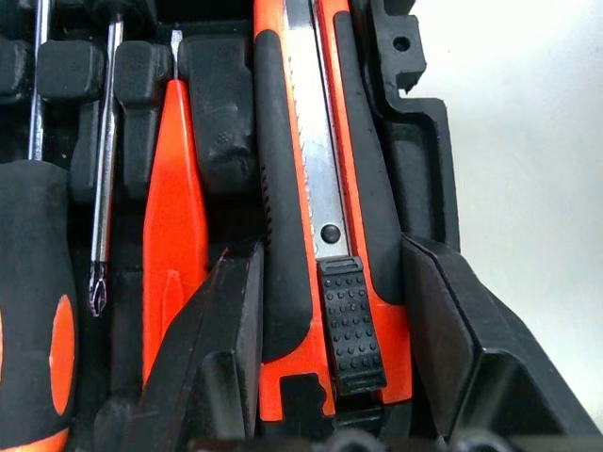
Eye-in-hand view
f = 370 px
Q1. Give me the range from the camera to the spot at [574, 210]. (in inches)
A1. 4.8 inches.

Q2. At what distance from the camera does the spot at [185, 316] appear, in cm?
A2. 7.1 centimetres.

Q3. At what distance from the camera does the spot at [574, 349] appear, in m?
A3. 0.113 metres.

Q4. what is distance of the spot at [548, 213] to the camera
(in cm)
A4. 12.2 centimetres.

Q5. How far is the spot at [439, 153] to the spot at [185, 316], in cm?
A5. 7.5 centimetres.

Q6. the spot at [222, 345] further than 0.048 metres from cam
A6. Yes.

